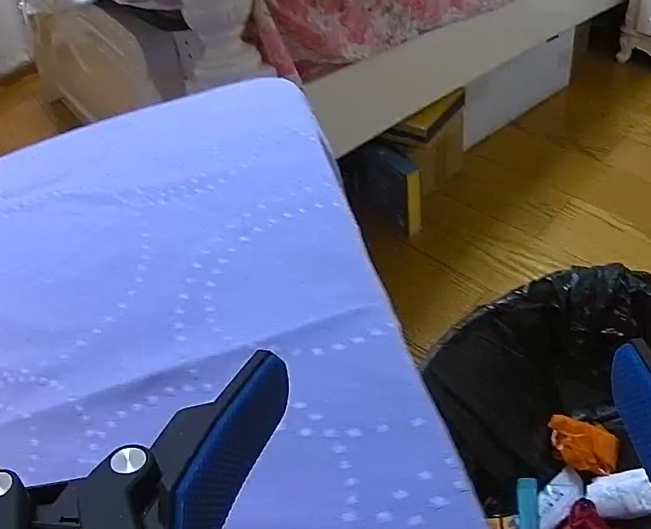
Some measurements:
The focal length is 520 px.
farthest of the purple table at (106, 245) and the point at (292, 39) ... the point at (292, 39)
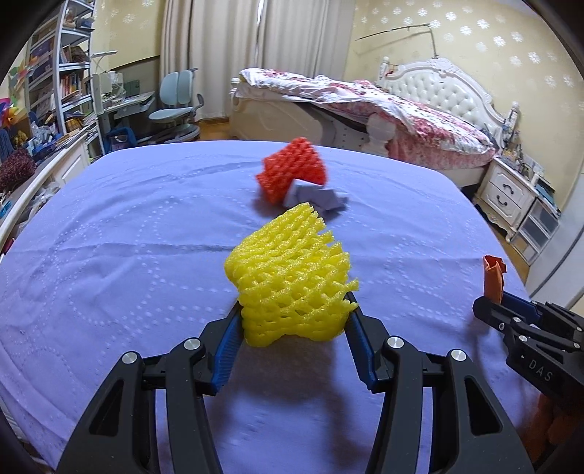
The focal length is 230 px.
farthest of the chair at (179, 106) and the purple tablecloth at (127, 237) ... the chair
